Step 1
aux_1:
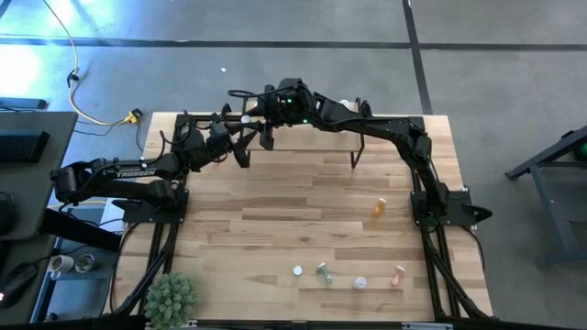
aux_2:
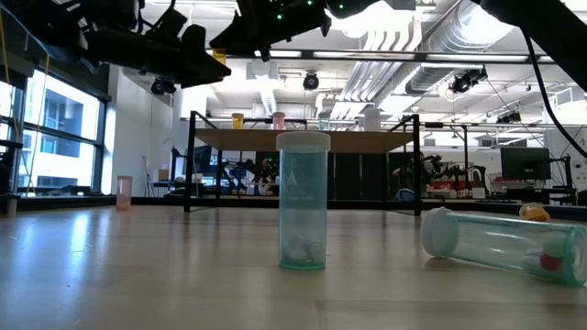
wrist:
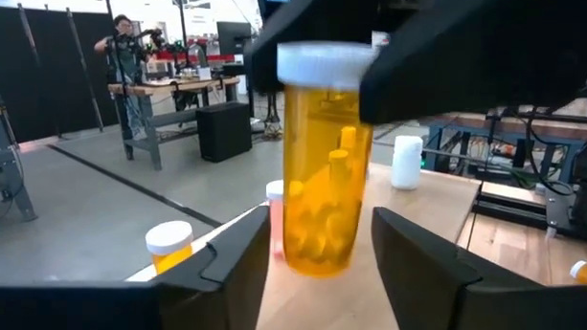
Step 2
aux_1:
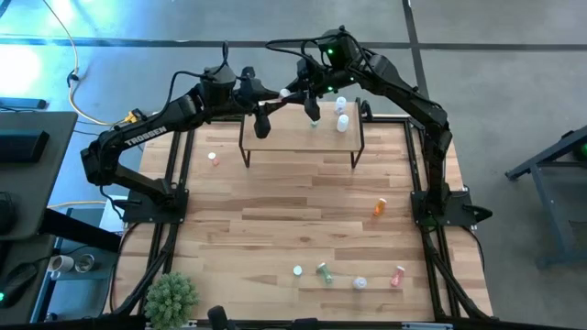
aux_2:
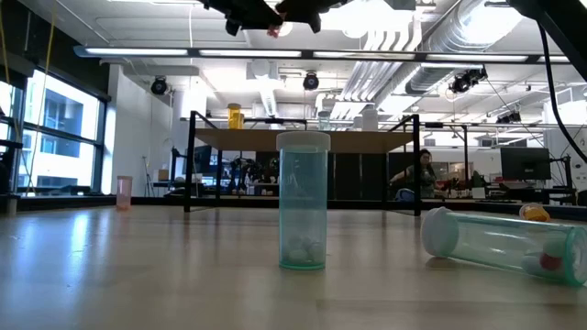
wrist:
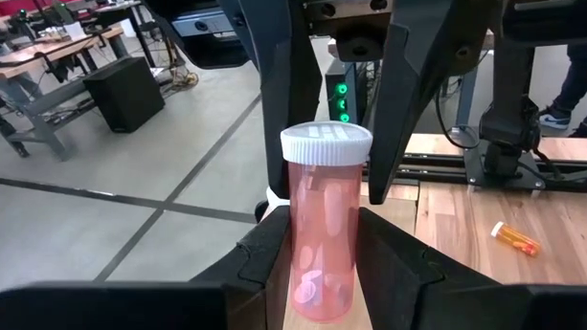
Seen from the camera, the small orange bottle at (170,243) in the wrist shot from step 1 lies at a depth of 0.18 m.
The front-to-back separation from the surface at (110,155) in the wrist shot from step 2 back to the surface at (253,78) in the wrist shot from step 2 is 1.02 m.
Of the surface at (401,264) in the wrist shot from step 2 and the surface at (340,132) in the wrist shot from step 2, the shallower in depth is the surface at (401,264) in the wrist shot from step 2.
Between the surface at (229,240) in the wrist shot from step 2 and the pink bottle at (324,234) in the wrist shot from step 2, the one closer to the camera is the pink bottle at (324,234) in the wrist shot from step 2.
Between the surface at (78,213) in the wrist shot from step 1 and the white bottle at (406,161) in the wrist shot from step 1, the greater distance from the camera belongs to the surface at (78,213) in the wrist shot from step 1.
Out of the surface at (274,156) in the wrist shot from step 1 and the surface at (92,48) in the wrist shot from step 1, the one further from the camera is the surface at (92,48) in the wrist shot from step 1.
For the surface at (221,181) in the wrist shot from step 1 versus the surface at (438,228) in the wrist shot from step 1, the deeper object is the surface at (221,181) in the wrist shot from step 1.
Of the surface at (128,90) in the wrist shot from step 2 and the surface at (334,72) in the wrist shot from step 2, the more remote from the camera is the surface at (128,90) in the wrist shot from step 2.
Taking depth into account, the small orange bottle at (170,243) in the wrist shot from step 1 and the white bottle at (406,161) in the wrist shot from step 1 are 0.29 m apart.
